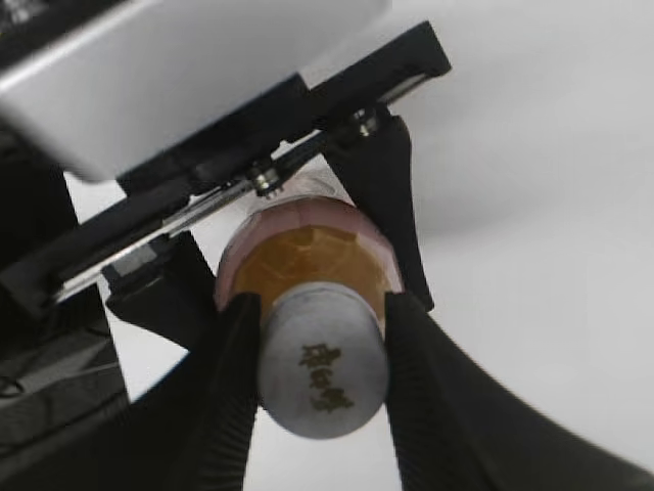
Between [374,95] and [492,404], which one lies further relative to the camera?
[374,95]

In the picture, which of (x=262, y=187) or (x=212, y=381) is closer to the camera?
(x=212, y=381)

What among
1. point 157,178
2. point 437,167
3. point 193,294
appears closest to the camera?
point 157,178

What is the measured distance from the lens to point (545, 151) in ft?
1.05

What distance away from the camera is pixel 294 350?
10.5 cm

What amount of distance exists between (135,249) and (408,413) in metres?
0.11

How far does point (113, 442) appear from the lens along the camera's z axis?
6.5cm

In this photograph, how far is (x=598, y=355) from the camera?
341 millimetres

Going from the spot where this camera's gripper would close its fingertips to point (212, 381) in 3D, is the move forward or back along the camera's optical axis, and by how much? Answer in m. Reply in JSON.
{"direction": "back", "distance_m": 0.040}

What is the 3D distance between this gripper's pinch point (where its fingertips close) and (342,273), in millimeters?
26

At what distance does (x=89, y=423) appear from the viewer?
1112 mm

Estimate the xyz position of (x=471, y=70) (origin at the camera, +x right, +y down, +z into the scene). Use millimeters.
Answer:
(88, -97, 311)

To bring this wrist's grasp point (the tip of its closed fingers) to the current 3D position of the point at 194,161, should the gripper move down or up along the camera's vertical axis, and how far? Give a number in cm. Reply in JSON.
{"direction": "up", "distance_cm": 4.2}

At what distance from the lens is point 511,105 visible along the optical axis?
0.32 m

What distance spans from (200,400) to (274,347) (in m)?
0.03

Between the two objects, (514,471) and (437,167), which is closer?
(514,471)

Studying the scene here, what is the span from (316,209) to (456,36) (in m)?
0.20

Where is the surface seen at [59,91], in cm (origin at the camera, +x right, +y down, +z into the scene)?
(-4.0, -2.0, 7.6)

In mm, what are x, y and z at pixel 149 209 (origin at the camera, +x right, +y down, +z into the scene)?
(-53, -5, 147)

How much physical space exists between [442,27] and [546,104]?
0.08 meters

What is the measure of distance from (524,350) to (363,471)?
5.37 inches

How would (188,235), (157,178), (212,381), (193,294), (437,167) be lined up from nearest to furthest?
(212,381) < (157,178) < (193,294) < (188,235) < (437,167)

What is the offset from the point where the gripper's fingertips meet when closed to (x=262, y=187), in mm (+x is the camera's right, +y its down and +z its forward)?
(-18, -37, 24)

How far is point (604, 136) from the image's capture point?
1.052 feet

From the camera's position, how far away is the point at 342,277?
14.4cm

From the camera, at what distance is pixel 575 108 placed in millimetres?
317

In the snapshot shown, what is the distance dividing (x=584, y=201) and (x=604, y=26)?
108mm
